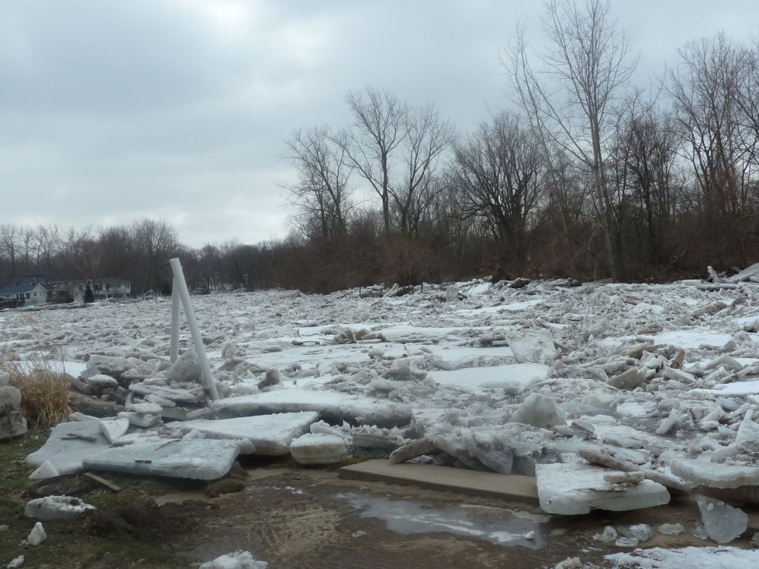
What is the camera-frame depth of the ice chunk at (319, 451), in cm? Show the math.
Opposite edges: (289, 449), (348, 449)
Actual size parallel to the image plane ≈ 37.6 cm
Size in the image = 348 − 289 = 59 px
Focal length ≈ 670 px
Depth = focal length × actual size / size in the image = 670 × 37.6 / 59 = 427.0 cm
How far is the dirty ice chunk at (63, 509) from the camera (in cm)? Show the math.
Opposite edges: (24, 510), (95, 507)
Actual size parallel to the image plane ≈ 34.6 cm
Size in the image = √((95 − 24)² + (510 − 507)²) = 71 px
Depth = focal length × actual size / size in the image = 670 × 34.6 / 71 = 326.5 cm
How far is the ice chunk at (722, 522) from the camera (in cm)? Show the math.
Opposite edges: (700, 519), (748, 519)
Actual size parallel to the image plane ≈ 20.3 cm
Size in the image = 748 − 700 = 48 px
Depth = focal length × actual size / size in the image = 670 × 20.3 / 48 = 283.4 cm
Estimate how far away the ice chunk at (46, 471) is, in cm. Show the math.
Opposite edges: (28, 478), (58, 470)
Actual size parallel to the image plane ≈ 18.0 cm
Size in the image = √((58 − 28)² + (478 − 470)²) = 31 px
Depth = focal length × actual size / size in the image = 670 × 18.0 / 31 = 389.0 cm
